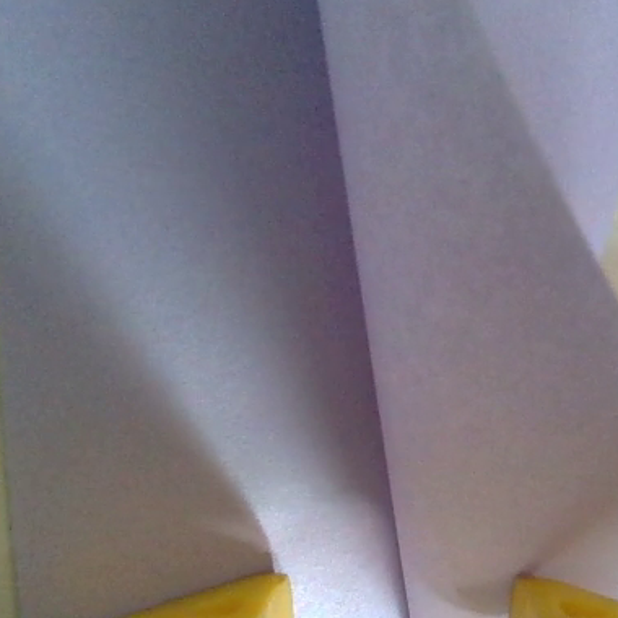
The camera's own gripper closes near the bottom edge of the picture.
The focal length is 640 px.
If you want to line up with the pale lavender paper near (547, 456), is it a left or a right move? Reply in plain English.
The lateral correction needed for the pale lavender paper near (547, 456) is to the right.
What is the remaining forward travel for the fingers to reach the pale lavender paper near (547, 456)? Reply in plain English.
The fingertips would draw even with the pale lavender paper near (547, 456) after a forward move of 1.6 centimetres.
